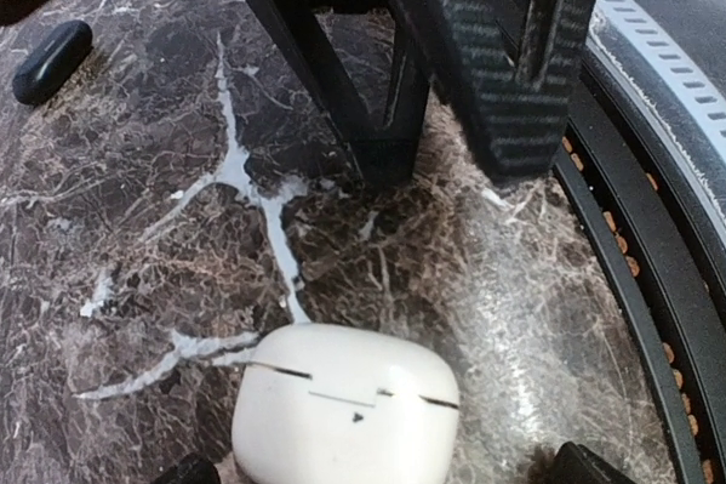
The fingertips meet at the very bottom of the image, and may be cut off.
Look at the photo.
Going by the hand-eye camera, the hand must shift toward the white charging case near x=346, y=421 up.
